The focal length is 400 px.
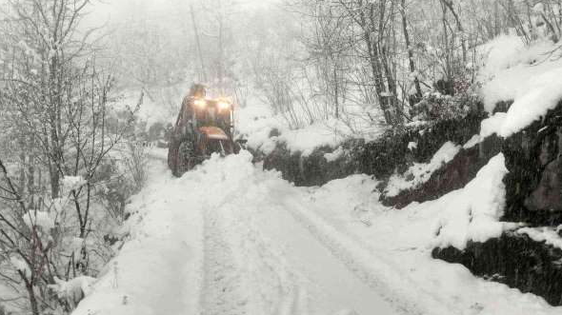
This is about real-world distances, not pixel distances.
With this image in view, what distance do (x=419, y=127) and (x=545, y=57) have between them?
2569 millimetres

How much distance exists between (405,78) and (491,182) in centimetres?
424

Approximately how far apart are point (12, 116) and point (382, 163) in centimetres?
844

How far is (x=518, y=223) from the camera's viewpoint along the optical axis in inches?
202

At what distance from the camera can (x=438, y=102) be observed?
812 cm

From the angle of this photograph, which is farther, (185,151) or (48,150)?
(185,151)

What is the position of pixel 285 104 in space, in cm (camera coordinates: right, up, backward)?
(18, 230, -1709)

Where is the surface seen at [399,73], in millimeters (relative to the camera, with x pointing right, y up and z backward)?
(3025, 2139, -10094)

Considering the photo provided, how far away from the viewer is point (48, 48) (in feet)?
30.4

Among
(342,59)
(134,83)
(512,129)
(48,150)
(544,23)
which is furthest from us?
(134,83)

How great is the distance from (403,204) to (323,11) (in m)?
8.73

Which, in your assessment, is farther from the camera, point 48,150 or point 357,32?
point 357,32

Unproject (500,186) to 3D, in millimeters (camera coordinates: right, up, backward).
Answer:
(3054, -397, -5501)

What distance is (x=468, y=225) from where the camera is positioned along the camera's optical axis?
5.76 metres

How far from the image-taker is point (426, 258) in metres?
6.17

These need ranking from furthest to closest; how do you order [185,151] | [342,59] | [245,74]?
[245,74]
[185,151]
[342,59]

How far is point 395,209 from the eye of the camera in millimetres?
8518

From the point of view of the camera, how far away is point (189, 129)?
52.4ft

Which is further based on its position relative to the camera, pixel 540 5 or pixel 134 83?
pixel 134 83

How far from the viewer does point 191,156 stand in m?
15.6

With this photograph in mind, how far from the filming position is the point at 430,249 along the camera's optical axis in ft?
20.8

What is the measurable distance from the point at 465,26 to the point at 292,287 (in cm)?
1071

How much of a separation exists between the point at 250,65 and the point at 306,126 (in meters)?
17.9
